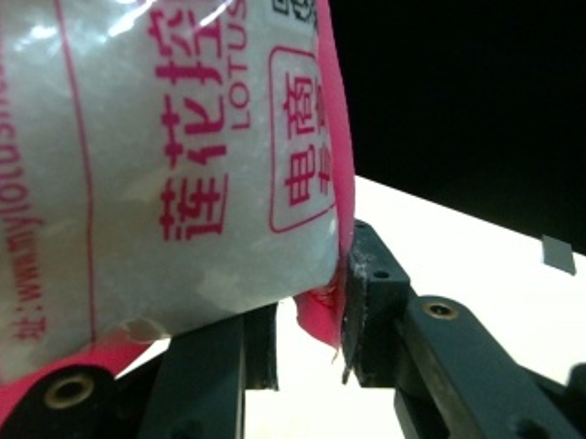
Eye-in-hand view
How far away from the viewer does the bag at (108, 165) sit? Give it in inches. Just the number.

1.9

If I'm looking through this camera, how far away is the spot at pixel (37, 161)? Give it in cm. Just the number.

4.4

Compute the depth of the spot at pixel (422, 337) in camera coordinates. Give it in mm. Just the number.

67

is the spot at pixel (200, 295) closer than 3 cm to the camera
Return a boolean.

False

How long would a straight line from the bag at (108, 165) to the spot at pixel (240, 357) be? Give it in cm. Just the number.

3.5

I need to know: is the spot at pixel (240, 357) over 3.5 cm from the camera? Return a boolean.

True

